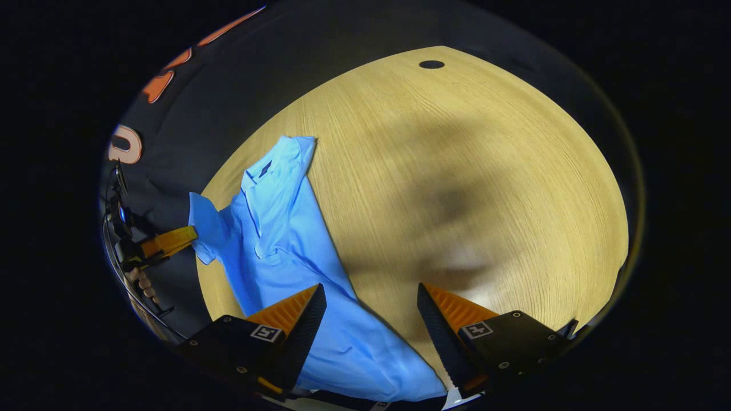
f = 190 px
1. How far into the scene is the table at <486, 172>, counting from the camera?
15.5 centimeters
2. When you look at this picture and think about how far things are from the camera, which would you say is nearer, the spot at pixel <258, 114> or the spot at pixel <496, 266>?
the spot at pixel <496, 266>
3. I need to know which is nearer the camera, the spot at pixel <487, 306> or the spot at pixel <292, 237>.
the spot at pixel <487, 306>
4. Quick one: depth of the spot at pixel <470, 246>?
14.6 centimeters
5. I'd like to know the distance between the spot at pixel <314, 299> and the table at <486, 172>.
20.4 centimeters
6. Of the spot at pixel <314, 299> and the spot at pixel <278, 260>, which lies nearer to the camera?
the spot at pixel <314, 299>
